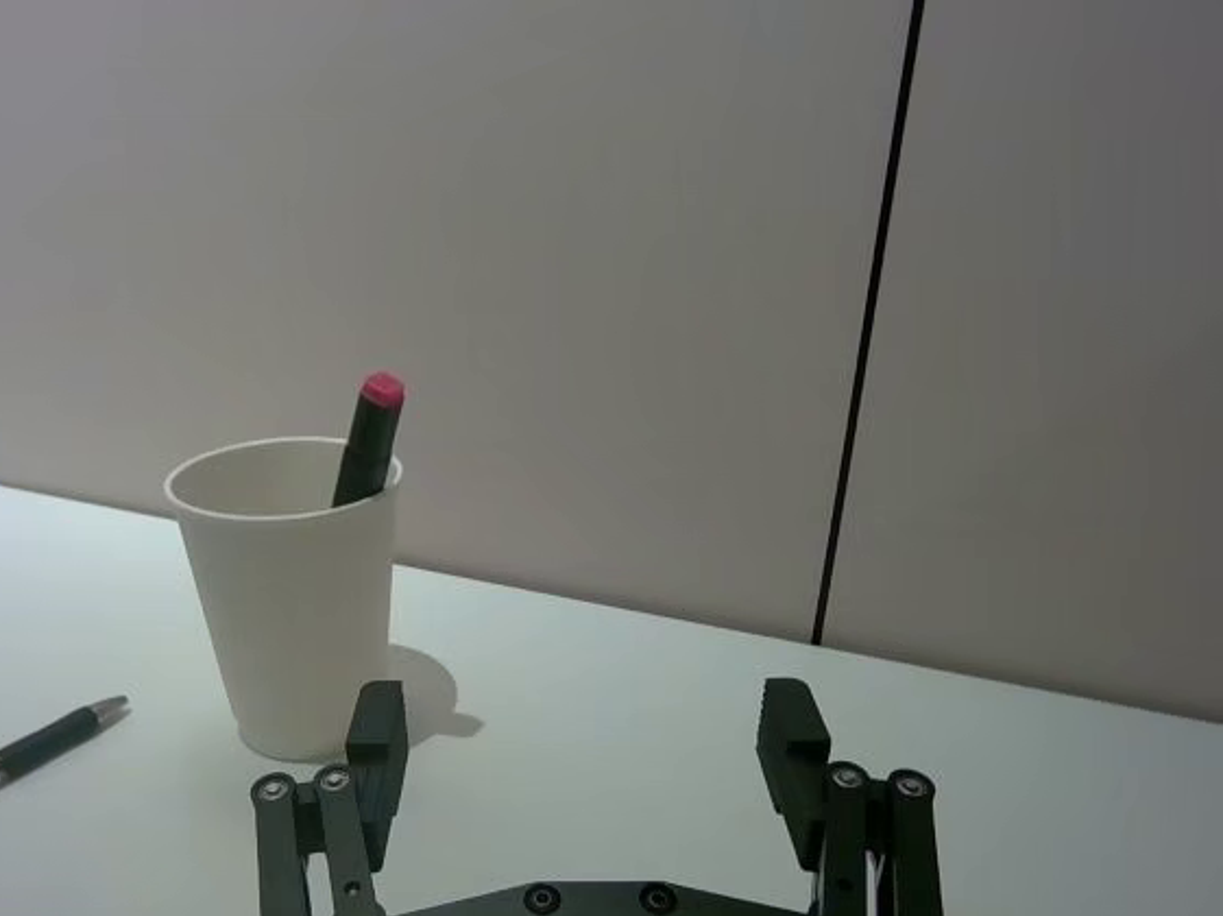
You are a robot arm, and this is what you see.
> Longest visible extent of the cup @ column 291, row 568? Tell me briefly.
0.13 metres, roughly.
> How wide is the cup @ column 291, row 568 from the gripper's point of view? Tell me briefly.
About 0.07 metres.
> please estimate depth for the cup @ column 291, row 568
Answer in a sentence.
Its depth is about 0.29 metres.
